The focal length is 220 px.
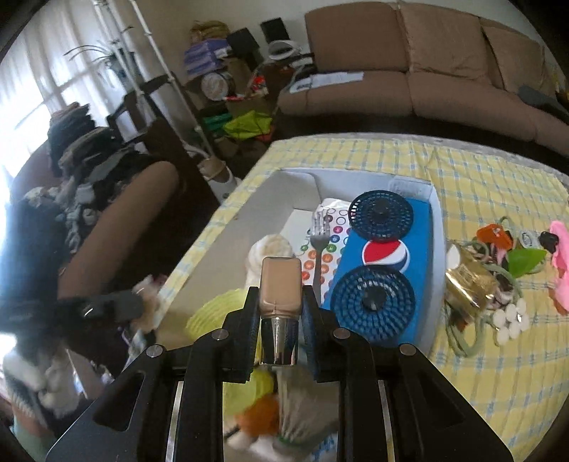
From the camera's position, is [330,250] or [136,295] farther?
[330,250]

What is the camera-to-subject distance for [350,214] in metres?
0.204

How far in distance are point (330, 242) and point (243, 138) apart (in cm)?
118.4

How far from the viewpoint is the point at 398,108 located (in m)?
0.664

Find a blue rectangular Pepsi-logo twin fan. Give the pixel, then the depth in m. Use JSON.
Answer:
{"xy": [382, 256], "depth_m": 0.169}

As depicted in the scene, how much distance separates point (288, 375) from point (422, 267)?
13.4 cm

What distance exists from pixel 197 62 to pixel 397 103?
146.4 cm

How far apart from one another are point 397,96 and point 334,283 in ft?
2.879

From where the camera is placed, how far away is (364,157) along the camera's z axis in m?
0.357

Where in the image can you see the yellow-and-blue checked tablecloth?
(498, 373)

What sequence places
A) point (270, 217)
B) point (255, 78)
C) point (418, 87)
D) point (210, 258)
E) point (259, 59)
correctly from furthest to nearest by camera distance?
point (259, 59) → point (255, 78) → point (418, 87) → point (270, 217) → point (210, 258)

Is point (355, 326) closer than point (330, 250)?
Yes

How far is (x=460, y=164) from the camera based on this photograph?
0.891ft

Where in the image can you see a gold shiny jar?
[468,281]

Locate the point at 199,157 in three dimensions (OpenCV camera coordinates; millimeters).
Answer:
(-440, -435, 1101)

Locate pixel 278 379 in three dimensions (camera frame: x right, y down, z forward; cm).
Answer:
(0.0, 10.7, 13.9)

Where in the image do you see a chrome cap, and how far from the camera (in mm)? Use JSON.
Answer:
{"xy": [280, 342], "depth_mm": 97}

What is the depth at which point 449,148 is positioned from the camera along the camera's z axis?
0.997ft

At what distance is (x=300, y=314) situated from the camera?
4.06 inches

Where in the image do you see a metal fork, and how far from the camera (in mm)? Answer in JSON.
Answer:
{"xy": [318, 249], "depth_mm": 226}

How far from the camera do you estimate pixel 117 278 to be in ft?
1.828

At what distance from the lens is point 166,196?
72.2 centimetres
